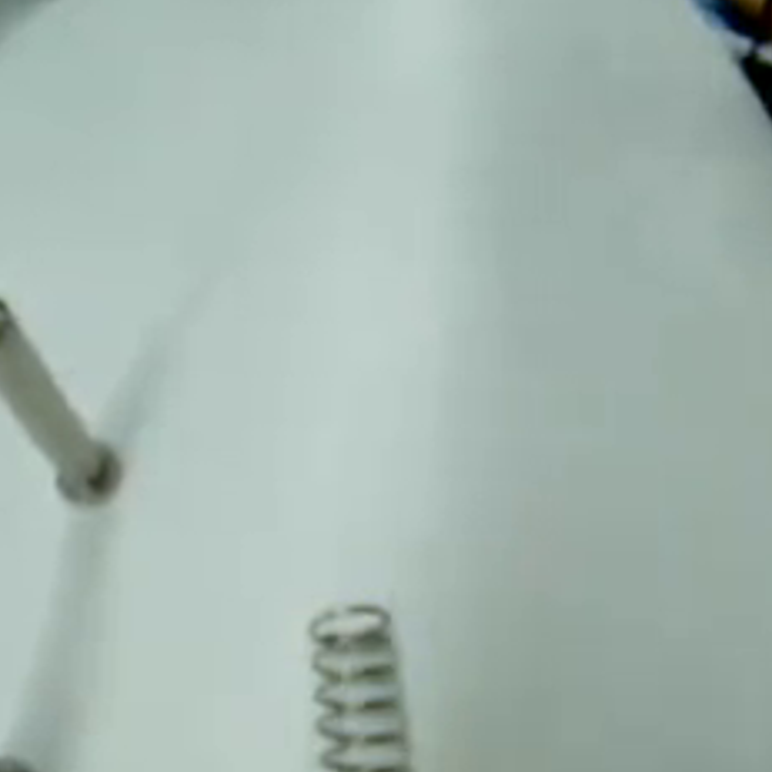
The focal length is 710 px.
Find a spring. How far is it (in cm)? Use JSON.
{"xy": [355, 720], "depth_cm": 13.2}
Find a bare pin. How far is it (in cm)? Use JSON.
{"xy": [41, 396], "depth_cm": 13.6}
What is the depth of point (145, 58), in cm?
29.1
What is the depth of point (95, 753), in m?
0.131
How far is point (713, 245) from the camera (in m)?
0.191
